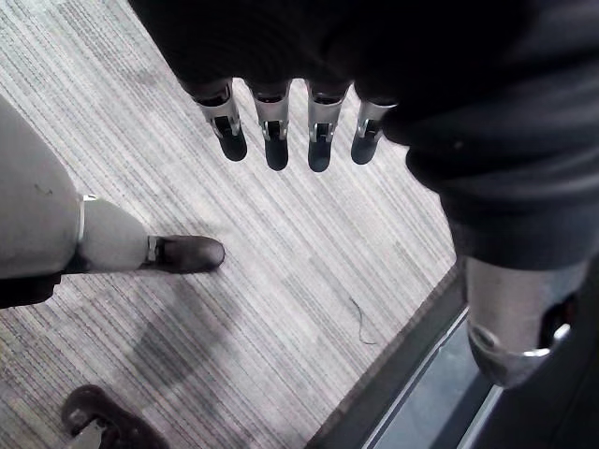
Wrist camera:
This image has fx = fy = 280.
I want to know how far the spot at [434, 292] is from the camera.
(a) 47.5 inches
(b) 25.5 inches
(b) 25.5 inches
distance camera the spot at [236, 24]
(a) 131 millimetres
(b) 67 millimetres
(b) 67 millimetres
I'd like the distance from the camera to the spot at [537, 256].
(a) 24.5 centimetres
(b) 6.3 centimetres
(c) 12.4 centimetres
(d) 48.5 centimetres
(b) 6.3 centimetres
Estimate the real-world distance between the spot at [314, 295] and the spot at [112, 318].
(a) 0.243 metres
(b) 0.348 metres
(b) 0.348 metres
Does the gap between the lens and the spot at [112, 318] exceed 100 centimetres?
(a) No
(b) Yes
(a) No
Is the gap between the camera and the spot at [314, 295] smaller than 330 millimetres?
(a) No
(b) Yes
(a) No
